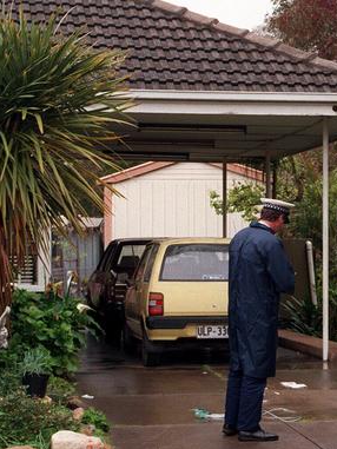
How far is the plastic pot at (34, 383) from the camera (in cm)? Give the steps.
Edge pixels: (22, 381), (48, 381)
True size: about 22.4 cm
Size in the image = 48 - 22 = 26 px
Focal length: about 1230 px
Depth = focal length * true size / size in the image = 1230 * 22.4 / 26 = 1059.7 cm
